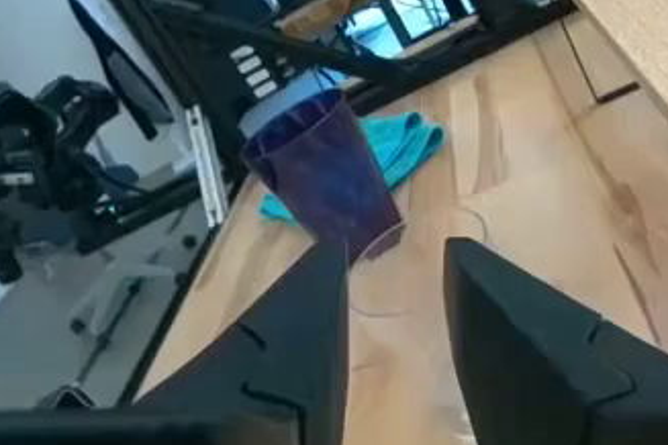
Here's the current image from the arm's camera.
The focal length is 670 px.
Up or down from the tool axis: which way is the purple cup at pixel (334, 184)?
down
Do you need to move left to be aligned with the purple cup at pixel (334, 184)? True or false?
true
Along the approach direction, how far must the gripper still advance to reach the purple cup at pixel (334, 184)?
around 0.33 metres
